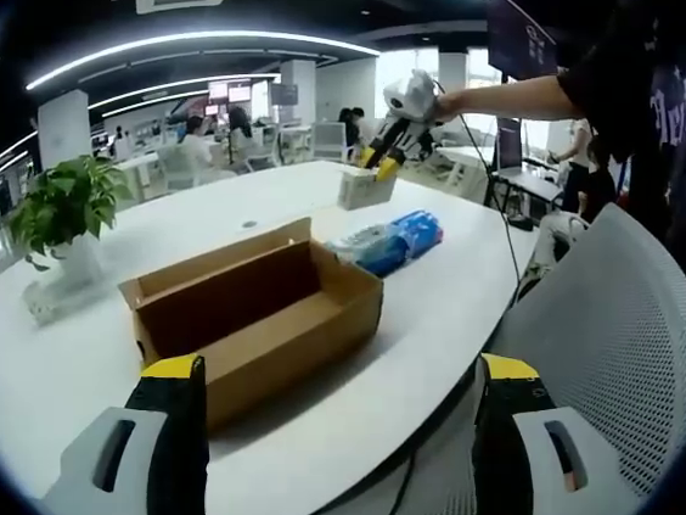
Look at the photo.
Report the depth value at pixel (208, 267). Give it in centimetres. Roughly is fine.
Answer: I'd say 44 centimetres.
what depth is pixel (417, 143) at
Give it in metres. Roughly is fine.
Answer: Roughly 0.38 metres.
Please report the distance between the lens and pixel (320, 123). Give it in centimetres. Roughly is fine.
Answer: 299 centimetres or so.
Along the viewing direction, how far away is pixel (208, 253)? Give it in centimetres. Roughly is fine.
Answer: The camera is 44 centimetres from pixel (208, 253).
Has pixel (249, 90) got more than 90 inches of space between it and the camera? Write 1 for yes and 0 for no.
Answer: 1
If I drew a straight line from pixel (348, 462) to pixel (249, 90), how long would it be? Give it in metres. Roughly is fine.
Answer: It's about 3.88 metres.
